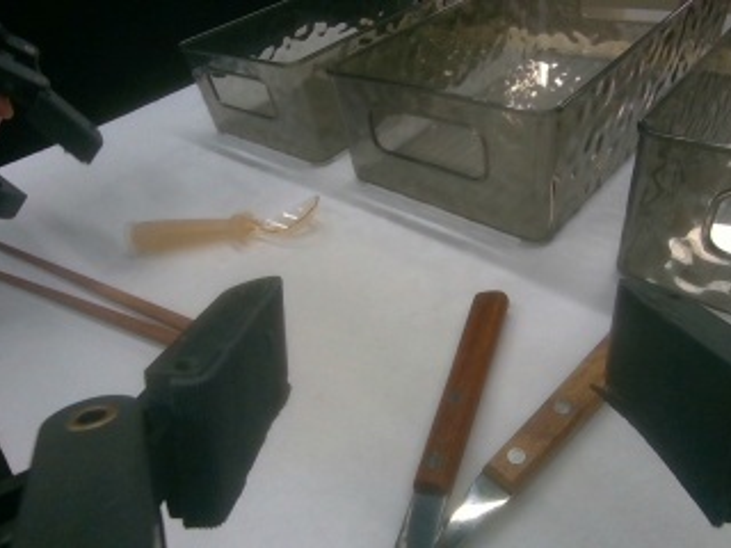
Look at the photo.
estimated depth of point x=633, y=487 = 0.16 m
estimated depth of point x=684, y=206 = 0.19 m
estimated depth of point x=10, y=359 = 0.28 m
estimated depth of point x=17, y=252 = 0.36 m
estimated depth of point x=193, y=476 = 0.07 m
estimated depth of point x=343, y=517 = 0.18 m
